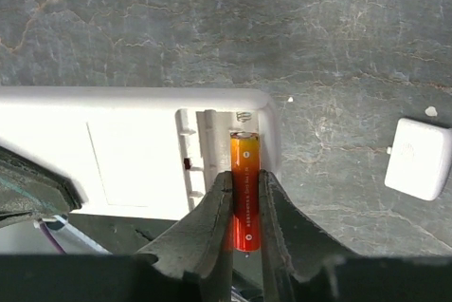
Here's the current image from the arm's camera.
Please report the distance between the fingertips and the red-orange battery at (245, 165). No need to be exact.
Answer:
roughly 1 centimetre
